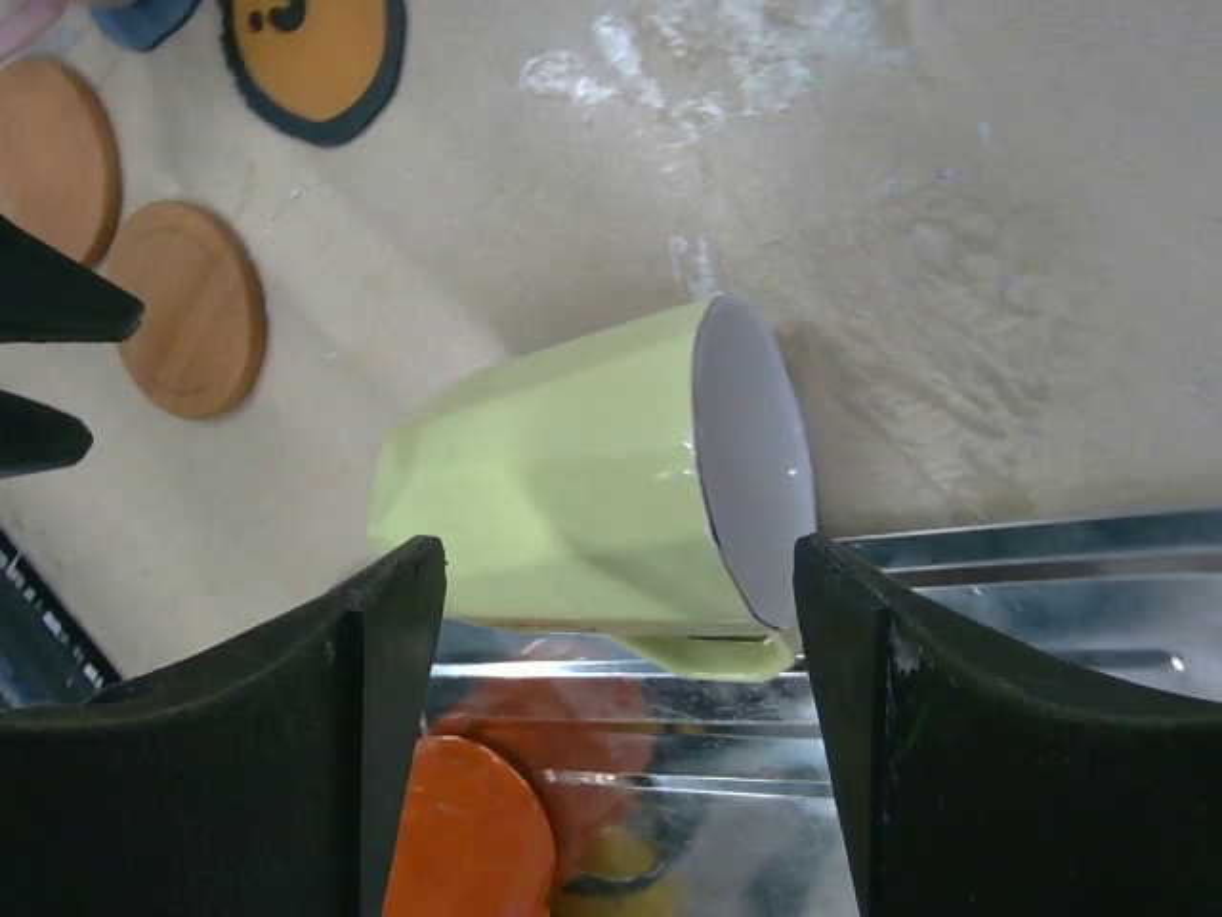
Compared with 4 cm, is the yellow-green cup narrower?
no
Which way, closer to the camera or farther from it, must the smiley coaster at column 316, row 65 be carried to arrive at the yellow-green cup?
closer
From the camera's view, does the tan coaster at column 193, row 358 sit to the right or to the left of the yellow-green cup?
left
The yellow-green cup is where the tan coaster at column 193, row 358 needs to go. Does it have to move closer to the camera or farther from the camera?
closer
